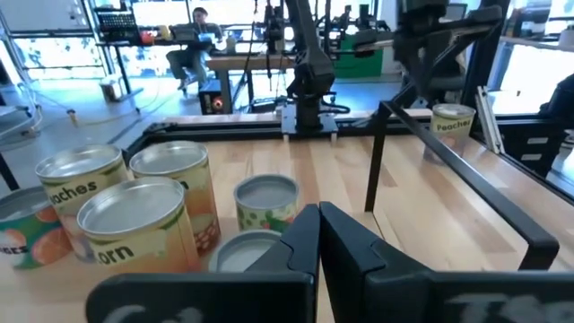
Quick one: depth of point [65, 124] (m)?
approximately 3.15 m
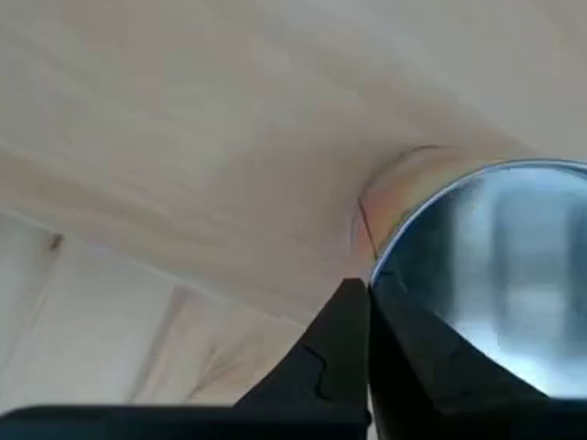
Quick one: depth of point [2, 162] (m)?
approximately 0.16 m
